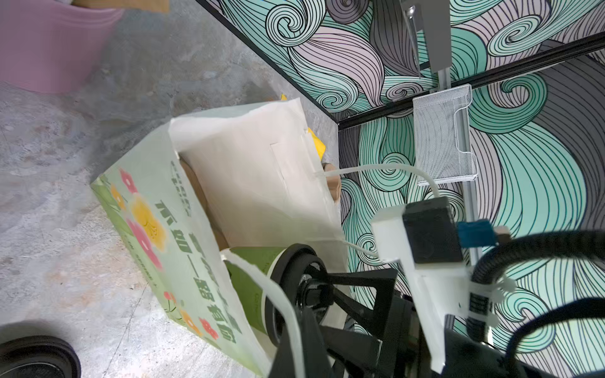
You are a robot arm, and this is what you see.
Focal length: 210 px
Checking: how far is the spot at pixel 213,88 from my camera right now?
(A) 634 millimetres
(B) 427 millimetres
(B) 427 millimetres
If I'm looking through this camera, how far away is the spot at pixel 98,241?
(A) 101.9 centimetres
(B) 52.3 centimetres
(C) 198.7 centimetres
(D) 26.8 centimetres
(D) 26.8 centimetres
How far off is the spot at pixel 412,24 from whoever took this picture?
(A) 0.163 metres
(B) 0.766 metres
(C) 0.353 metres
(C) 0.353 metres
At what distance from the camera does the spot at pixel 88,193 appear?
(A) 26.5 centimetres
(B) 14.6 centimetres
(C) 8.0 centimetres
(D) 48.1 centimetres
(A) 26.5 centimetres
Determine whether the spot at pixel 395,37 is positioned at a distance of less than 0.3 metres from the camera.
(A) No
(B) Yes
(A) No
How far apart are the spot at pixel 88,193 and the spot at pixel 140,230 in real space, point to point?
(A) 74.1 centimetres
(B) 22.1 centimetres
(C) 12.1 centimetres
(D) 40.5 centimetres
(C) 12.1 centimetres
